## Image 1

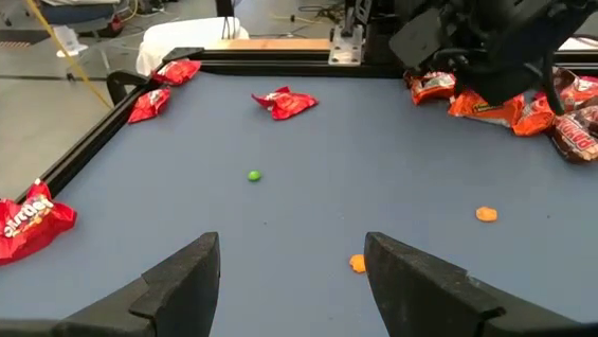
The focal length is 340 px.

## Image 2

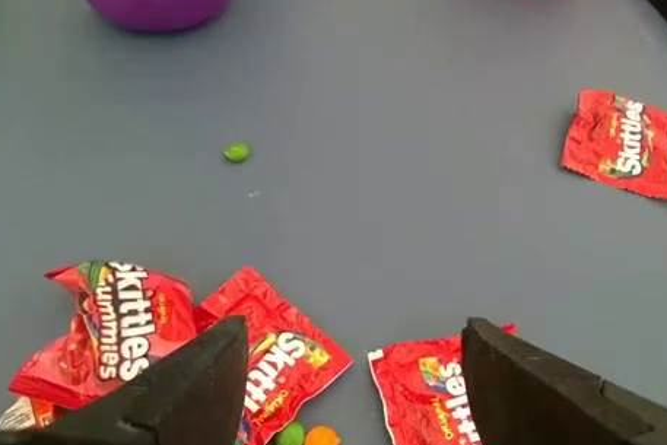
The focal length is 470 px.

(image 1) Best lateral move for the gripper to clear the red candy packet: right.
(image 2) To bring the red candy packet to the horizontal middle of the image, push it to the left.
